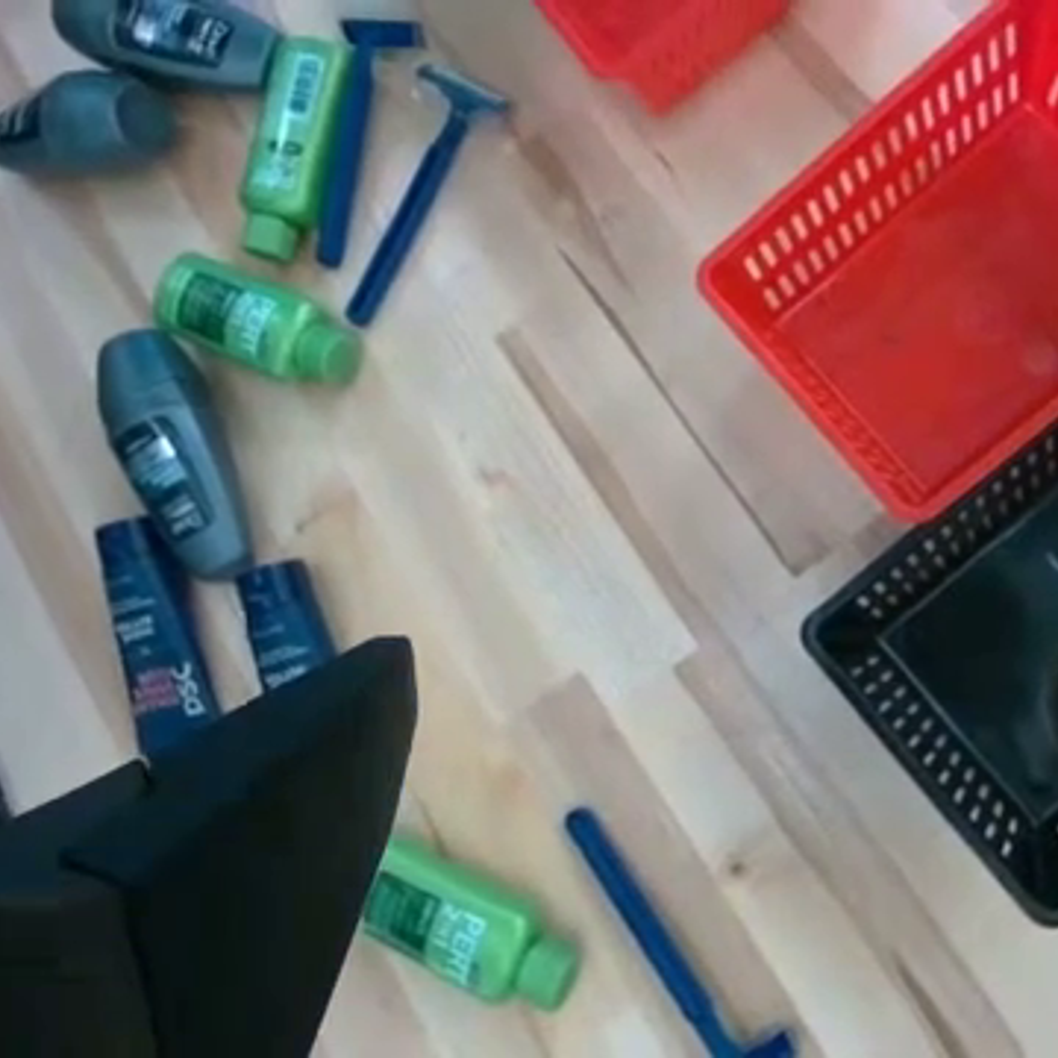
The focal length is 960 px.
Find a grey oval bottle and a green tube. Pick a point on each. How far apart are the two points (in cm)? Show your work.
Grey oval bottle: at (163, 424), depth ≈ 39.8 cm
Green tube: at (280, 192), depth ≈ 41.3 cm
Difference in the image plane ≈ 11.1 cm
Depth difference = 41.3 - 39.8 = 1.5 cm
Total distance = √(difference in the image plane² + depth difference²) = √(11.1² + 1.5²) = 11.2 cm
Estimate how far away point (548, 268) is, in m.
0.399
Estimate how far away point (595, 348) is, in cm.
38.8
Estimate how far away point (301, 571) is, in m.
0.401
